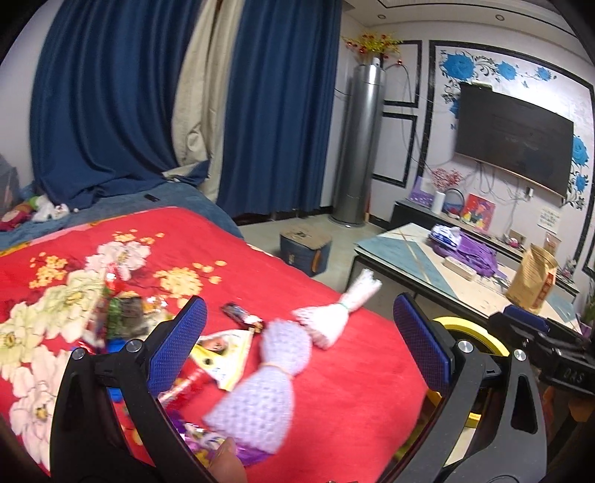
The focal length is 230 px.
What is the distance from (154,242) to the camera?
41.1 centimetres

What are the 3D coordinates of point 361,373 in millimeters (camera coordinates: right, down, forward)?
(72, 152, 215)

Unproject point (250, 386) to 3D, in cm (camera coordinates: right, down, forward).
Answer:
(-3.8, 12.3, 15.5)

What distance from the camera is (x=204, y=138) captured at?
1.44 meters

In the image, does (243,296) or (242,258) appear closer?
(243,296)

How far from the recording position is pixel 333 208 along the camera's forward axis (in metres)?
2.57

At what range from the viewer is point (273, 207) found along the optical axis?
2176mm

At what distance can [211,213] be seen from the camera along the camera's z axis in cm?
96.1

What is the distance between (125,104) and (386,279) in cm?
183.2

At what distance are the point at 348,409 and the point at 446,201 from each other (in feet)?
7.34

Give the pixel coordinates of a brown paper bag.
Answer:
(532, 276)

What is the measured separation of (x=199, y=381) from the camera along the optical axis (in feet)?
0.53

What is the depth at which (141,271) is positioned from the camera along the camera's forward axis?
323mm

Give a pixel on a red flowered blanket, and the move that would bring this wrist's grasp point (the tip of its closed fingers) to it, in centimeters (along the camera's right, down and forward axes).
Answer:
(346, 386), offset (5.1, 12.2, 6.7)

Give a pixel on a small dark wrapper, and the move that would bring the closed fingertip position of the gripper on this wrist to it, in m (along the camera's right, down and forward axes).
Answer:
[240, 314], offset (-0.071, 0.064, 0.141)

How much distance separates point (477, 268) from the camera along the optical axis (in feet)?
2.60

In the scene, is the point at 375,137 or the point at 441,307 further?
the point at 375,137

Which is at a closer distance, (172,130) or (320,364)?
(320,364)

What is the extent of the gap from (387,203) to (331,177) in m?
0.70

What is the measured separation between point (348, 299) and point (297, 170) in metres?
2.01
